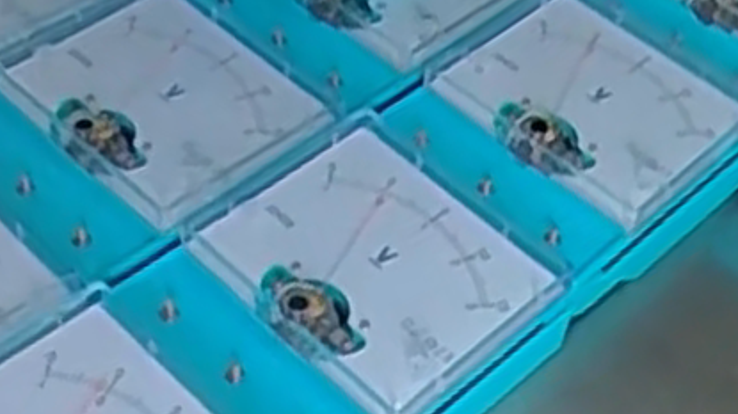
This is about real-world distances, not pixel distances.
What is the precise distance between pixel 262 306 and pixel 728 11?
0.23 meters

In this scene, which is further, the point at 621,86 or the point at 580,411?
the point at 621,86

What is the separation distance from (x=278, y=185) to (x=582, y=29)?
0.465 feet

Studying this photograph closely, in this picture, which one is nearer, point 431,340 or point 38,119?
point 431,340

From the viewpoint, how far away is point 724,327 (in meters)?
0.44

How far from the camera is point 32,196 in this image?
0.41m

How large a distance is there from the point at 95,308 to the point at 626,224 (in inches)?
6.94

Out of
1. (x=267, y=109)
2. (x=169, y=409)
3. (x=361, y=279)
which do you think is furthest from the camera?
(x=267, y=109)

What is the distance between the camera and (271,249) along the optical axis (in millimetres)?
400

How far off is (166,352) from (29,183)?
0.08 metres

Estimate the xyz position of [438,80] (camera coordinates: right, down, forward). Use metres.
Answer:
(0.025, -0.046, 0.462)

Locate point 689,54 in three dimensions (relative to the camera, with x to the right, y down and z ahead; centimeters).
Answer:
(12.2, -5.8, 48.2)

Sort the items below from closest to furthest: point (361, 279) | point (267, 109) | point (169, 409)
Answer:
point (169, 409) < point (361, 279) < point (267, 109)

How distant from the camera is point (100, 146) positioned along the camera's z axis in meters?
0.43

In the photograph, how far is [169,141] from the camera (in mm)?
434

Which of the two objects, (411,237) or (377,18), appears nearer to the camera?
(411,237)

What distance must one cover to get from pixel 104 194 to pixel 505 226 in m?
0.13

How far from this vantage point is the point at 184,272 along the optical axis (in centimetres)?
39.6

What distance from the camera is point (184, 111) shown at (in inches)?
17.42

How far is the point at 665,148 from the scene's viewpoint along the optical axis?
447 millimetres

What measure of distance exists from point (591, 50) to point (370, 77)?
0.277 ft

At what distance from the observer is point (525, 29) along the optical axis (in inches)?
18.96

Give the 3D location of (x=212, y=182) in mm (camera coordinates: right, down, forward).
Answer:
(-51, -8, 415)
